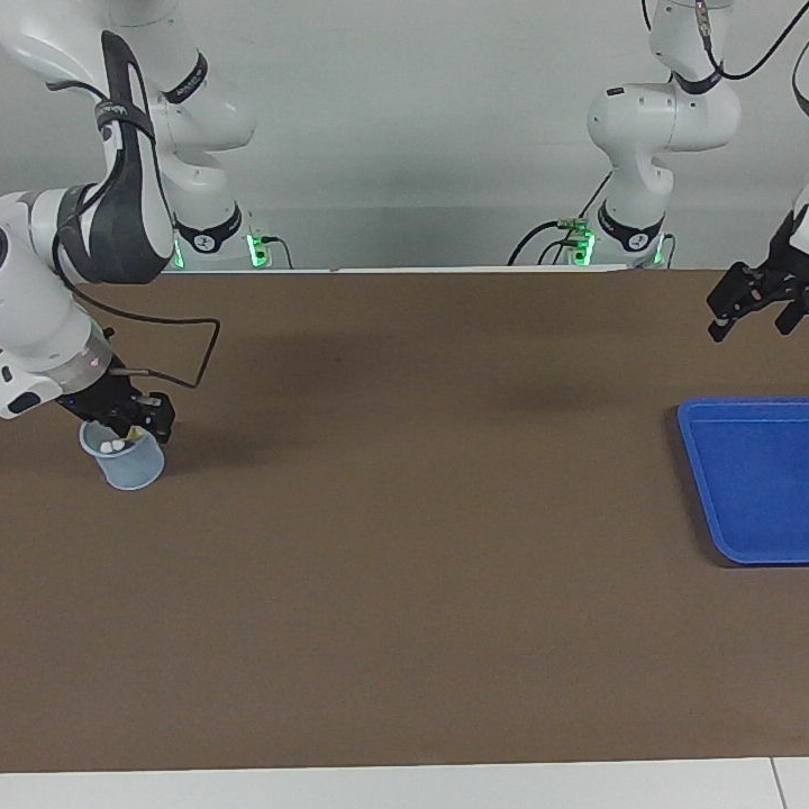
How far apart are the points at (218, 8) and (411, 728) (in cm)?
144.2
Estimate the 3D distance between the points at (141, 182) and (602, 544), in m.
0.706
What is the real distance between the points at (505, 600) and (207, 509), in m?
0.423
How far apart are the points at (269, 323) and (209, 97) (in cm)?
35.4
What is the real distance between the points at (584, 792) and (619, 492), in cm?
38.7
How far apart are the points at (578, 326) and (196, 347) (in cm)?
62.9
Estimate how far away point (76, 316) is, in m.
0.699
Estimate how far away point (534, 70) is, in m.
1.614
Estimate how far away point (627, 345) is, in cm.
115.3
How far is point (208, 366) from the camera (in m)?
1.114
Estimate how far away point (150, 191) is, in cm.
68.9
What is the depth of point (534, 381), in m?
1.107
